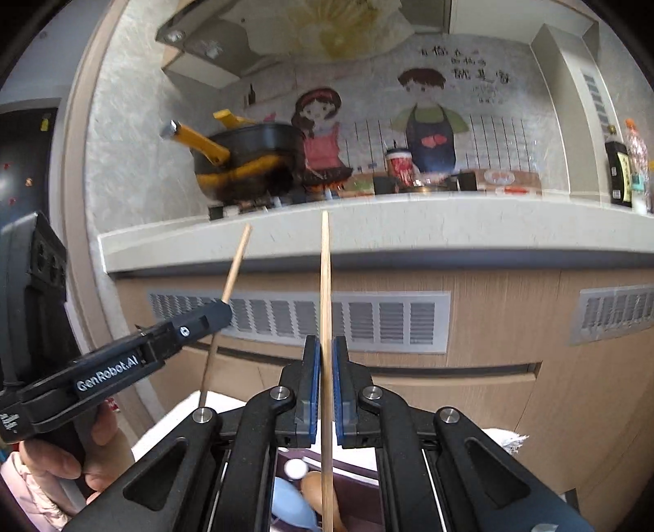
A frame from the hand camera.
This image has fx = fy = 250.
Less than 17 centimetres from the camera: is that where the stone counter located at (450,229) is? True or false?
false
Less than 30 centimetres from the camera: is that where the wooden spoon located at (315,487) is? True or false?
true
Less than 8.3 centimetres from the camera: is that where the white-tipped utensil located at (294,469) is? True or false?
false
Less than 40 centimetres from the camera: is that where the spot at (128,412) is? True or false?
false
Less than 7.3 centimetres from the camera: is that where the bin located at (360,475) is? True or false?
false
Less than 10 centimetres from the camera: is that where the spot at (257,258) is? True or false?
false
